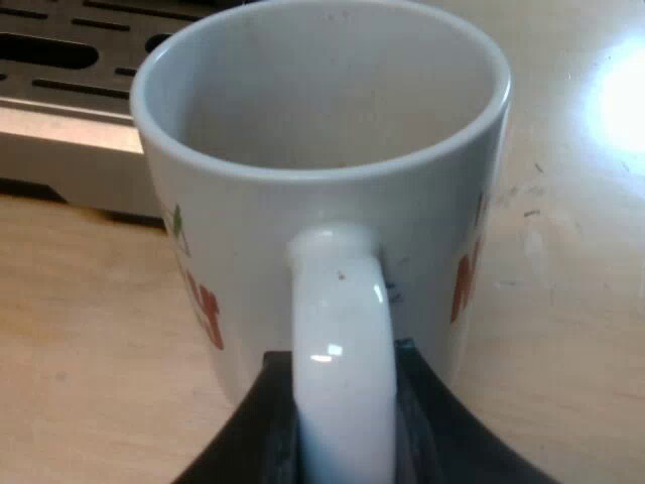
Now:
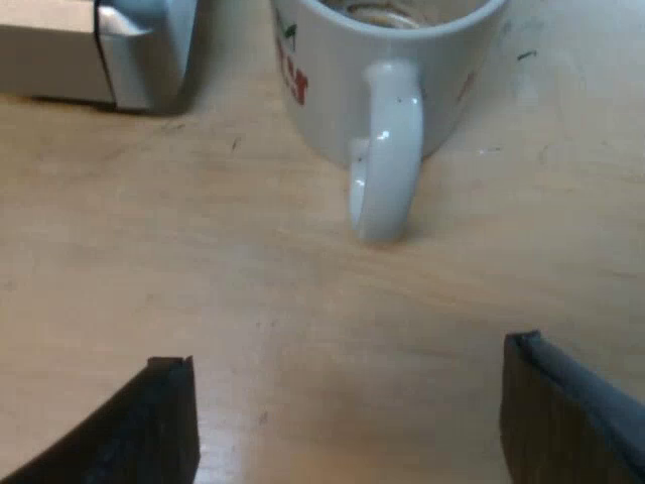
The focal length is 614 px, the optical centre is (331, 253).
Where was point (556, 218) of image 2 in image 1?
[571, 347]
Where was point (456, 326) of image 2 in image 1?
hidden
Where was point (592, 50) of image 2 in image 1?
[586, 213]
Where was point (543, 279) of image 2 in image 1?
[564, 401]
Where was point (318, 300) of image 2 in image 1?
hidden
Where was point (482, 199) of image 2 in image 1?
[502, 325]
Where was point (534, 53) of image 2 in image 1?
[538, 212]
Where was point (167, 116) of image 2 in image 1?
hidden
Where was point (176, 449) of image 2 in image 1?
on the gripper
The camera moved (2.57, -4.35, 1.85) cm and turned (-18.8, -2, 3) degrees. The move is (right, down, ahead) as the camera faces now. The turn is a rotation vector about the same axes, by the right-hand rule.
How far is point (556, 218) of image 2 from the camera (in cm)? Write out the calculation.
In image 1: (571, 347)
Lens distortion: small
Without the rotation = (571, 347) rotated by (18.8, 2, -3) degrees = (597, 130)
Disparity in y = 130 - 218 = -88 px
Pixels from centre = 130 - 253 = -123 px
Depth = (focal length · move down - pixels from centre · move ahead) / disparity = (614 · (-4.35) - (-123) · 1.85) / (-88) = (-2670.9 - (-227.55)) / (-88) = -2443.35 / (-88) = 27.8 cm
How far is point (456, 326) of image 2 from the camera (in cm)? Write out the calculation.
In image 1: hidden, so can't triangulate
Depth ≈ 25.6 cm
